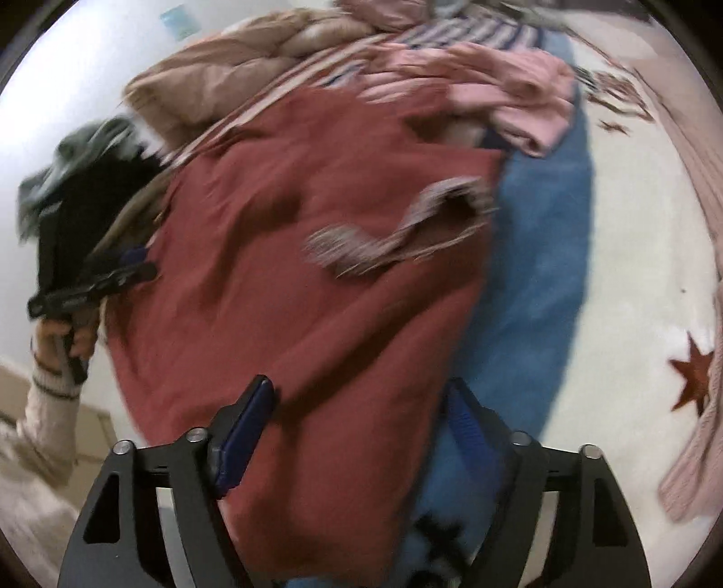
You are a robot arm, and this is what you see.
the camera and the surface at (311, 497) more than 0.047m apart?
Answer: Yes
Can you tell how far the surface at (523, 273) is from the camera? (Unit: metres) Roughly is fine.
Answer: 0.12m
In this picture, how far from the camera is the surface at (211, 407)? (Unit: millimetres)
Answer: 130mm
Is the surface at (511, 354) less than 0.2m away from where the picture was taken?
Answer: Yes
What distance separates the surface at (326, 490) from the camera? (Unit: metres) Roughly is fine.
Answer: 0.09m
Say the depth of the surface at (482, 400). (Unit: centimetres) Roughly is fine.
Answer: 10cm
